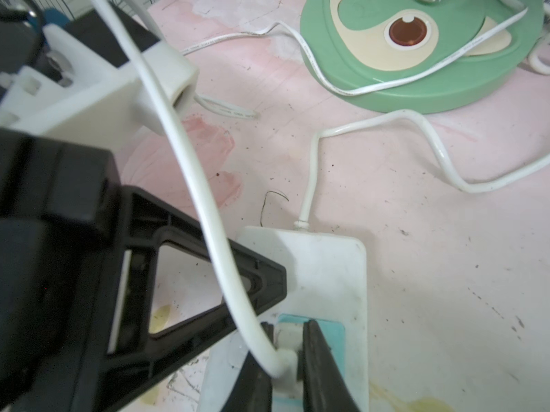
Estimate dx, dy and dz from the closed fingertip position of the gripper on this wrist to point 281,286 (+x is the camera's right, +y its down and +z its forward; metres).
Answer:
(-0.002, -0.009, 0.032)

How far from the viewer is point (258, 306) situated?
118mm

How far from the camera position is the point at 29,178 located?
0.06 metres

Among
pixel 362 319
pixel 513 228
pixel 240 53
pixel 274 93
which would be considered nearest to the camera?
pixel 362 319

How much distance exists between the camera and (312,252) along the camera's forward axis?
13.8 centimetres

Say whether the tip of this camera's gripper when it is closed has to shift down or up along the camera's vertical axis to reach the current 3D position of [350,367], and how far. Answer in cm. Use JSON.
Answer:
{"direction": "down", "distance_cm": 2.6}

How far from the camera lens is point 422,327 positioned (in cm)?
13.5

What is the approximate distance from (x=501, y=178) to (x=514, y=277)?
0.07 meters

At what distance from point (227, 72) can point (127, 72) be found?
17.7cm

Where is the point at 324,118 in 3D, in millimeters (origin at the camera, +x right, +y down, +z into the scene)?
(46, -75, 210)

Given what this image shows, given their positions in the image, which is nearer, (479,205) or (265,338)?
(265,338)

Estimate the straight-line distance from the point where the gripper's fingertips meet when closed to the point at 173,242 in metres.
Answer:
0.06

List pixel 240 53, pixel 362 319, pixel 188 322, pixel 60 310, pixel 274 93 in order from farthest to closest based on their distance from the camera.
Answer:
1. pixel 240 53
2. pixel 274 93
3. pixel 362 319
4. pixel 188 322
5. pixel 60 310

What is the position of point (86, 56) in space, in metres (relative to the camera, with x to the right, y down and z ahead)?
(-0.074, -0.055, 0.094)

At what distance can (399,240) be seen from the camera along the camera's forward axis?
0.516 ft

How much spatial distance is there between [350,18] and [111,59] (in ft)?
0.71

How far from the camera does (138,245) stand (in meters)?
0.09

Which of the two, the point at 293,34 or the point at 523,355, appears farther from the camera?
the point at 293,34

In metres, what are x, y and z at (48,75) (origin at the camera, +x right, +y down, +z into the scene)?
(-0.091, -0.049, 0.096)

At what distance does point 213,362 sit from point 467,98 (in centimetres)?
25.9

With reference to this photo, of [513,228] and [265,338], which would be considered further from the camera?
[513,228]

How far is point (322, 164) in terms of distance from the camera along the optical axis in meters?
0.19

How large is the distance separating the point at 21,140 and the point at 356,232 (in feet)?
0.53

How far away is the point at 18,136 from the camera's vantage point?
0.202 ft

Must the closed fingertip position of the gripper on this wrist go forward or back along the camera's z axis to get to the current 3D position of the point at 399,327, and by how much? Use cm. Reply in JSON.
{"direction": "forward", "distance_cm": 4.1}

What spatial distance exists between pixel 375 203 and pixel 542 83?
20.4 cm

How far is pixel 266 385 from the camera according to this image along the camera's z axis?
66 mm
